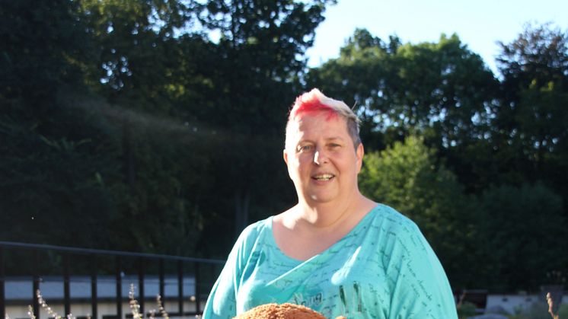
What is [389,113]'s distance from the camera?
51281 millimetres

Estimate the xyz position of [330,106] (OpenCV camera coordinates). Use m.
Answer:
(0.15, -0.17, 3.30)

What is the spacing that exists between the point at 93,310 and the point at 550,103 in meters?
39.7

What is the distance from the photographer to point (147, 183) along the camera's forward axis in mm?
38781

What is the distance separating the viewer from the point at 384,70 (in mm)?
51000

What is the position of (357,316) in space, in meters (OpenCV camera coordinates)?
(0.22, 0.47, 3.06)

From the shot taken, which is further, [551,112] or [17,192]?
[551,112]

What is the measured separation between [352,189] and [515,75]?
1846 inches

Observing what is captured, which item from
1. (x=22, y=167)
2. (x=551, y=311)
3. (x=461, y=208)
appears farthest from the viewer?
(x=461, y=208)

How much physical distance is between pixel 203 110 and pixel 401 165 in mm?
8755

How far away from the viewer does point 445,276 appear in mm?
3156

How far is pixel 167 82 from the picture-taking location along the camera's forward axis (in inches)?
1620

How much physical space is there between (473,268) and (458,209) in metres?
2.51

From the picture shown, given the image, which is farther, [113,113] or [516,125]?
[516,125]

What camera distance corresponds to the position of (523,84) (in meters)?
48.4

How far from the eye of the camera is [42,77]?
106 feet

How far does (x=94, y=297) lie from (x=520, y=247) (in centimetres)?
3946

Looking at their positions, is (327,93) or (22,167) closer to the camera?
(22,167)

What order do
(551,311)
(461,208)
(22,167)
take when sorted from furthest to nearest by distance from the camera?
1. (461,208)
2. (22,167)
3. (551,311)

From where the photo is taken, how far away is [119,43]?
37875 mm

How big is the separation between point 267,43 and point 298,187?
3850cm

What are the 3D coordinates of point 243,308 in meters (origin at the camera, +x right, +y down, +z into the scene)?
(-0.13, 0.47, 3.25)

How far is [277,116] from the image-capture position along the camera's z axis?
135ft
